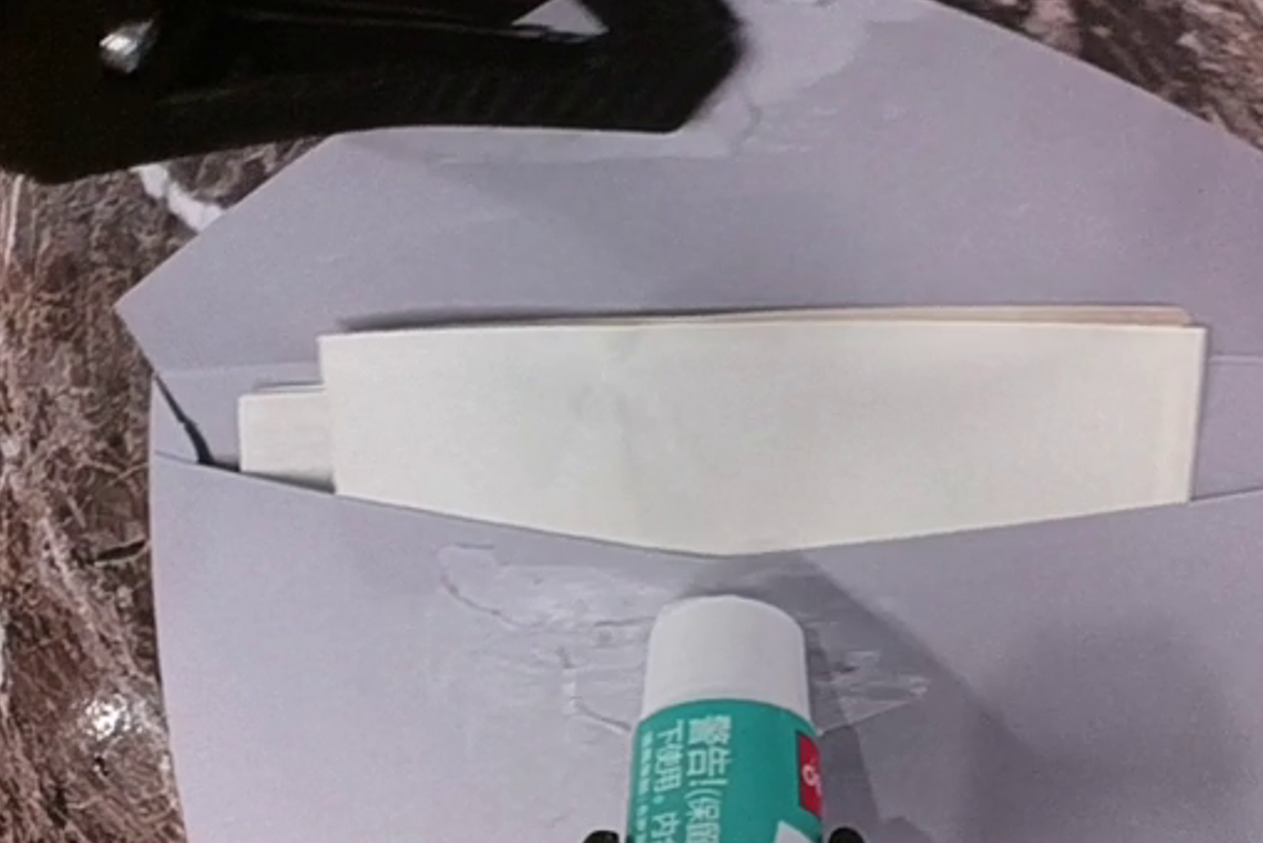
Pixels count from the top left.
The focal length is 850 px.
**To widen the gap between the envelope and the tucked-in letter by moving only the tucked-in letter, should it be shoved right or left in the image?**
left

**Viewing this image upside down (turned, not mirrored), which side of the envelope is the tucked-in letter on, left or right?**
right

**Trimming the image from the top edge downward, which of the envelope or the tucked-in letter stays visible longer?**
the envelope

